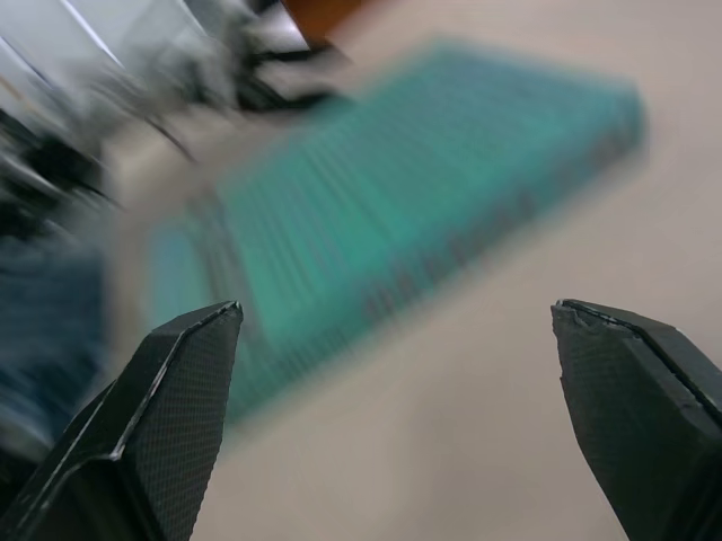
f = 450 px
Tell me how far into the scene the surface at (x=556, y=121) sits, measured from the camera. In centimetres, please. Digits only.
16.8
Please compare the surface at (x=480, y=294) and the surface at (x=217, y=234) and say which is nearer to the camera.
surface at (x=480, y=294)
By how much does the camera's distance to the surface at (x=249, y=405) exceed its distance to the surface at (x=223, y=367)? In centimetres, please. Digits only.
9.1
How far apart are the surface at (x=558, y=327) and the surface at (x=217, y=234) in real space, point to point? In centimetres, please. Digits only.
19.2
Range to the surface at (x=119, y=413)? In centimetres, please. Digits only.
6.1
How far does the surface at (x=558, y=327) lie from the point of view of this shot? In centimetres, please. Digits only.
9.8
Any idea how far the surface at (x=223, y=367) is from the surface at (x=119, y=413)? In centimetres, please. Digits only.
3.0
